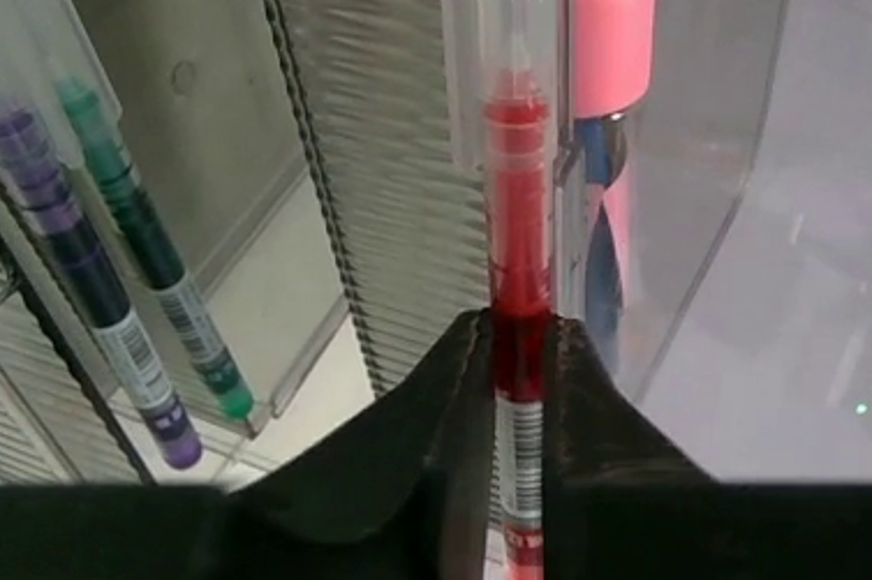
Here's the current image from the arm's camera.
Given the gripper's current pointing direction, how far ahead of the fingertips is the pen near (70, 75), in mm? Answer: 46mm
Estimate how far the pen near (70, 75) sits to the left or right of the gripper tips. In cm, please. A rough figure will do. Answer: 8cm to the left
